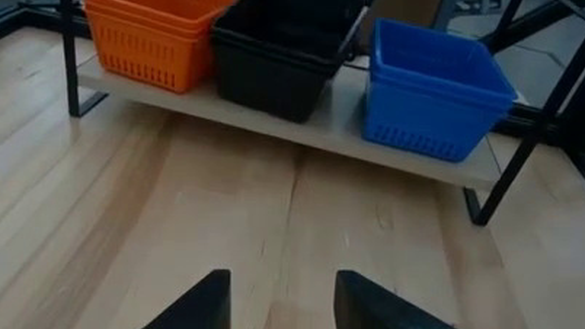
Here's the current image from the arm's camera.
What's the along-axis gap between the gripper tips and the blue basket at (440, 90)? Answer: 291 millimetres
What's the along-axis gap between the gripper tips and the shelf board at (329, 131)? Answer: 334 millimetres
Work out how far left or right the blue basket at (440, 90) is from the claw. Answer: Right: 143 millimetres
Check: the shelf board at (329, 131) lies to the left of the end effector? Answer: Nope
